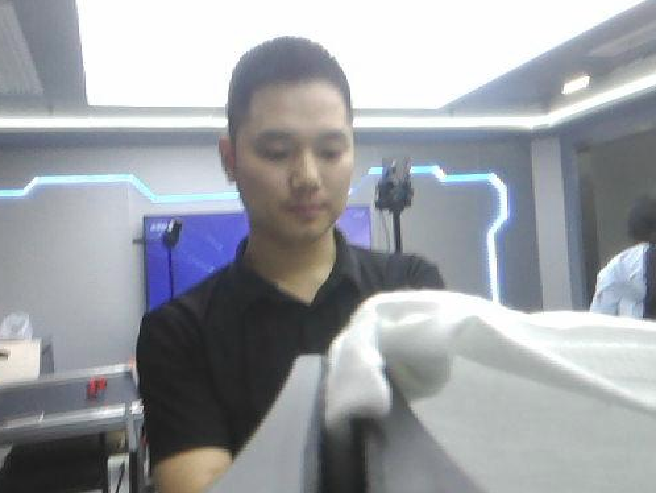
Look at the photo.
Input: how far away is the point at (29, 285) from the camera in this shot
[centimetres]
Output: 475.5 cm
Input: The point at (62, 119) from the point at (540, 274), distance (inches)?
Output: 157.9 in
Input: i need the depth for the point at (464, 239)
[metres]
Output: 5.467 m
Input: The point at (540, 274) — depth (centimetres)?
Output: 562.0 cm
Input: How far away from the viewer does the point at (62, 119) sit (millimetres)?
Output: 4663 mm
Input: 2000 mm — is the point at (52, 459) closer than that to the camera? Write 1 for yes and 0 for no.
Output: 0
